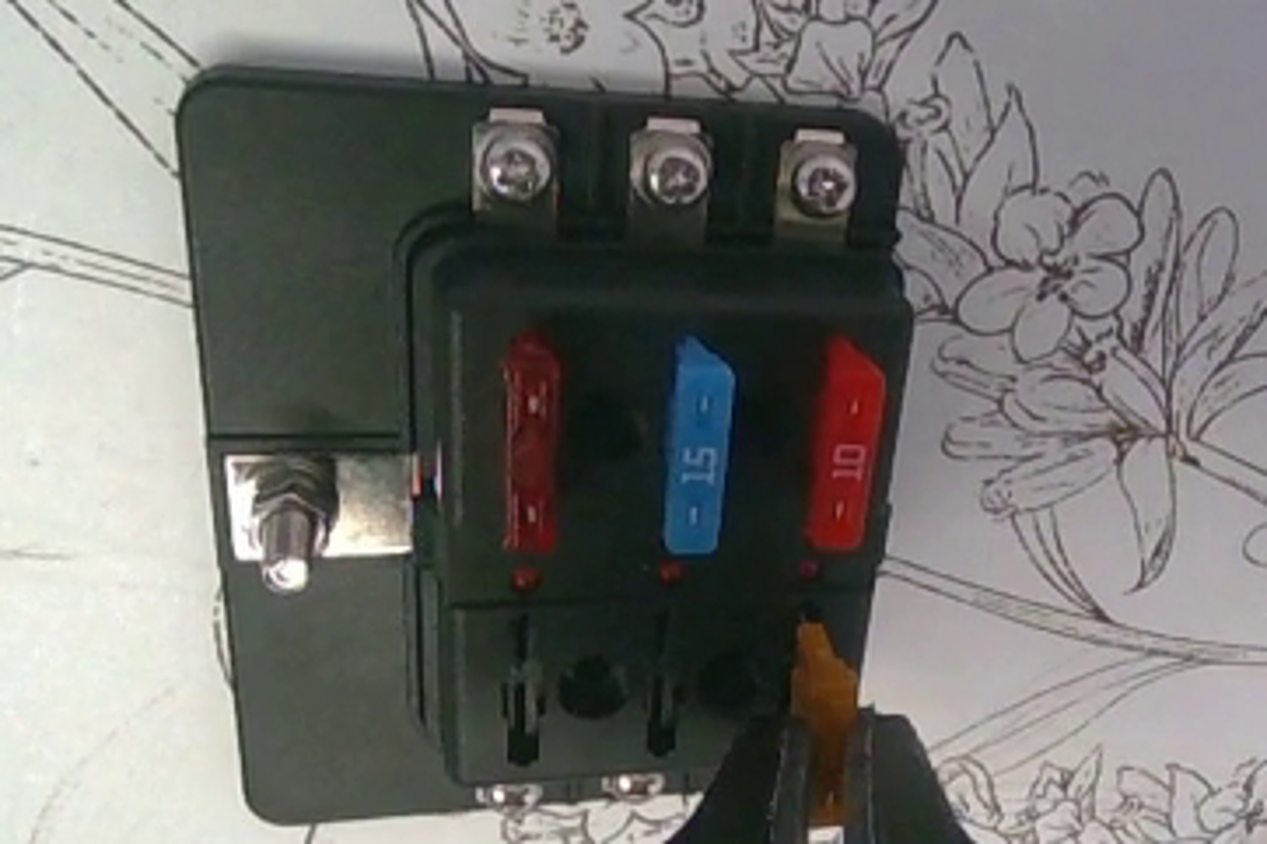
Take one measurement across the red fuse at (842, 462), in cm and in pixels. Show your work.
True size ~ 2.1 cm
Edges: (830, 552), (859, 351)
Apparent size = sqrt((859 - 830)**2 + (552 - 351)**2) = 203 px
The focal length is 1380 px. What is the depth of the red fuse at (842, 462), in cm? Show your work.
Distance = focal length * true size / apparent size = 1380 * 2.1 / 203 = 14.3 cm
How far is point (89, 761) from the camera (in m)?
0.157
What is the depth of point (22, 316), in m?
0.132
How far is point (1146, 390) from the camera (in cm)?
17.4
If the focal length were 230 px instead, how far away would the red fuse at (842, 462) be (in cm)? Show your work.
Distance = focal length * true size / apparent size = 230 * 2.1 / 203 = 2.4 cm
